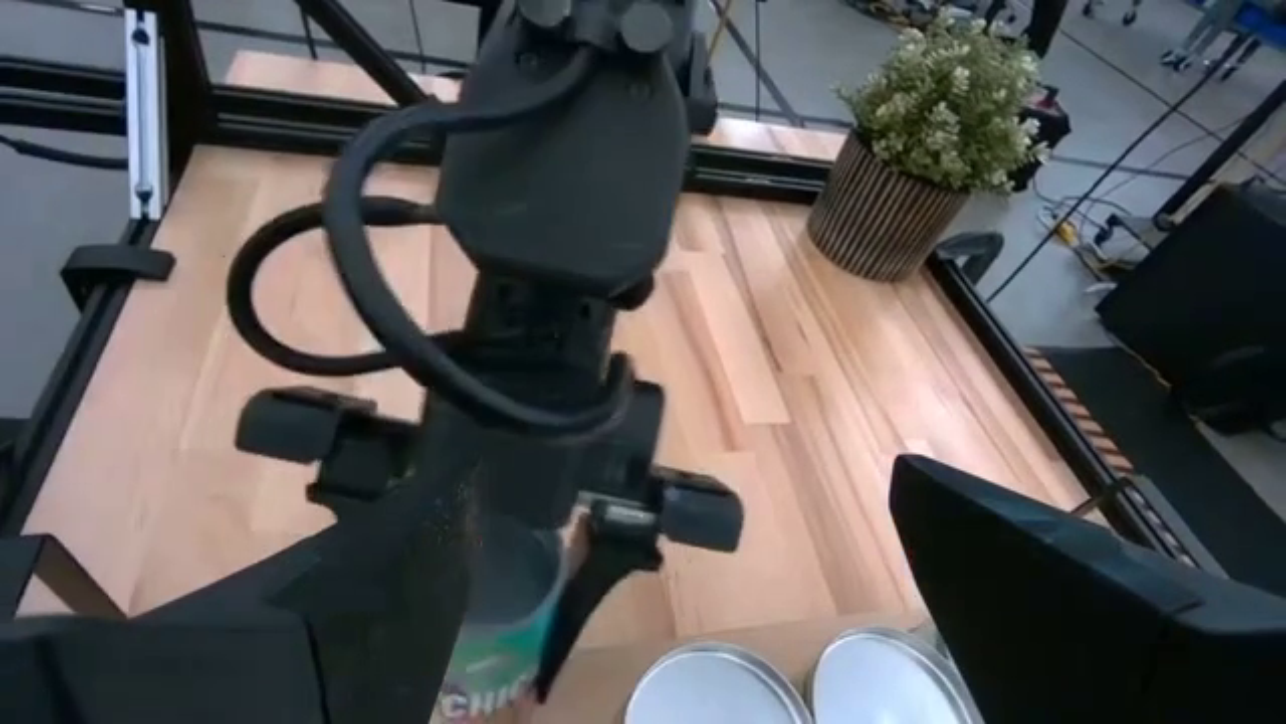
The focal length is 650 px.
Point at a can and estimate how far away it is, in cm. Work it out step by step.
Location: (712, 684)
Edges: (639, 682), (788, 682)
Apparent size = 788 − 639 = 149 px
Real size ≈ 5.4 cm
Depth = focal length × real size ÷ apparent size = 650 × 5.4 ÷ 149 = 23.6 cm
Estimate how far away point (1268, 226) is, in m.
1.933
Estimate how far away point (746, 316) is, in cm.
58.9
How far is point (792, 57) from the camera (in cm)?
351.8
